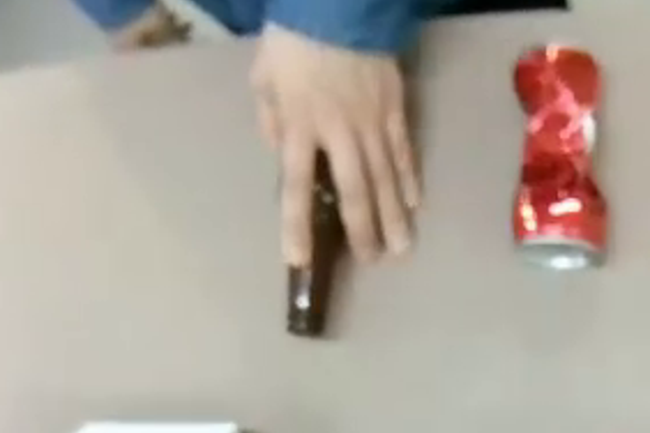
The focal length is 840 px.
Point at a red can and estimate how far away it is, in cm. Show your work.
Location: (558, 77)
Edge pixels: (561, 47), (561, 268)
Apparent size = 268 - 47 = 221 px
True size ≈ 13.3 cm
Depth = focal length · true size / apparent size = 840 · 13.3 / 221 = 50.6 cm
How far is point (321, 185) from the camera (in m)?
0.523
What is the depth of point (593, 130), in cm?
47.7
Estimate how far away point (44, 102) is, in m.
0.681
